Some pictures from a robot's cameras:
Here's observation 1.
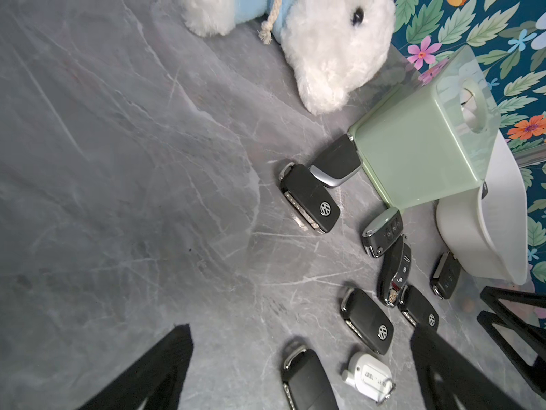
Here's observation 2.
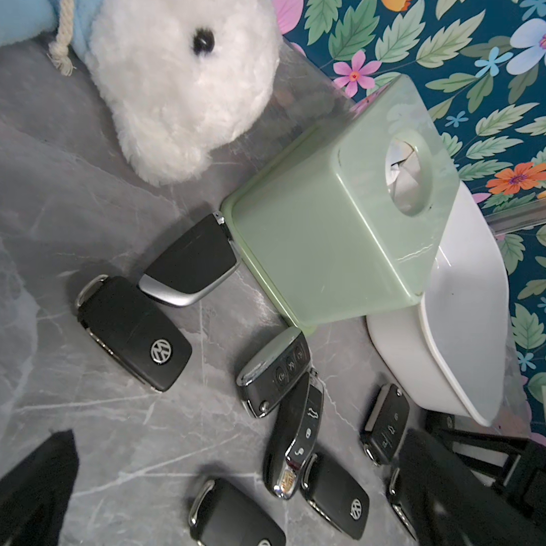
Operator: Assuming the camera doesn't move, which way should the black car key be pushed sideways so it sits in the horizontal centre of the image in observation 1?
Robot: left
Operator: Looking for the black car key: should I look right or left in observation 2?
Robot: left
